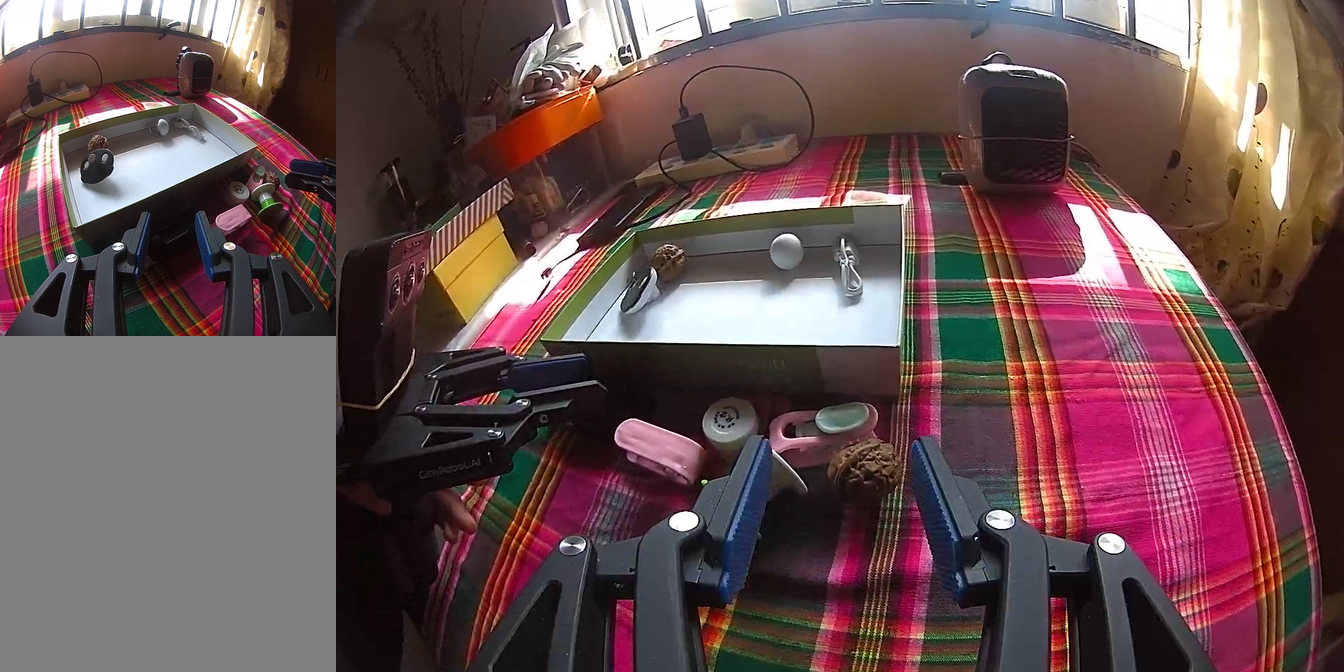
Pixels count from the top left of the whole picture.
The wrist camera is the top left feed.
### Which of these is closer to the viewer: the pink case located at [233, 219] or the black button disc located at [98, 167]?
Should be the pink case.

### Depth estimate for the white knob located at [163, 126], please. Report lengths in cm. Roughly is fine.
Depth: 24cm.

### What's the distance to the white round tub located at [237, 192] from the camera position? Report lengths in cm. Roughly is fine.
Maybe 16cm.

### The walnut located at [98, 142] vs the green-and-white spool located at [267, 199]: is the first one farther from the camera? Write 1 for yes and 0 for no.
1

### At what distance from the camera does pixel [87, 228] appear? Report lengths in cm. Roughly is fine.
Pixel [87, 228] sits about 10cm away.

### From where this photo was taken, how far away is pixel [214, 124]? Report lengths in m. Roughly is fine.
Roughly 0.26m.

